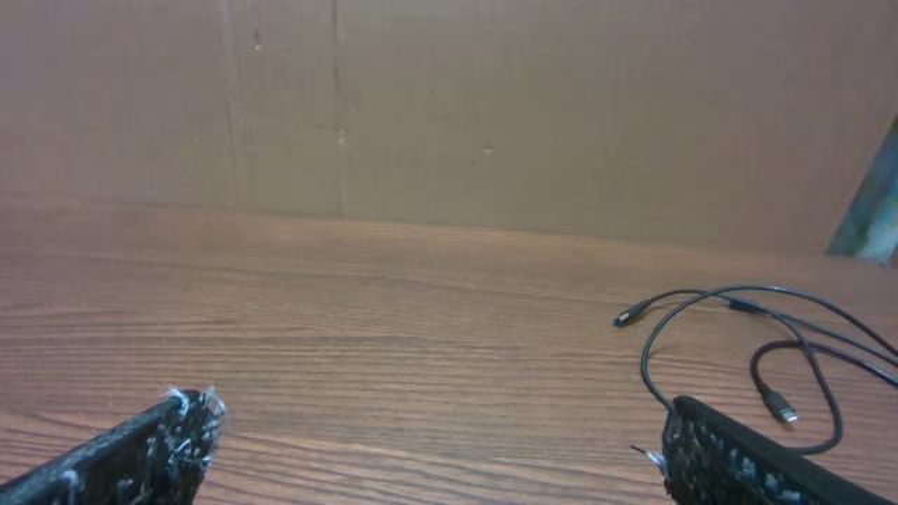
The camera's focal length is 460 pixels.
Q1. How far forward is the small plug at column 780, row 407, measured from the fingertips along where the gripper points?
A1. 19.0 centimetres

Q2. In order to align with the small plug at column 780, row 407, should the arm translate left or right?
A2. right

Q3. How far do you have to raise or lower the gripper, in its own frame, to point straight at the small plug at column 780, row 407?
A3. 17.8 centimetres down

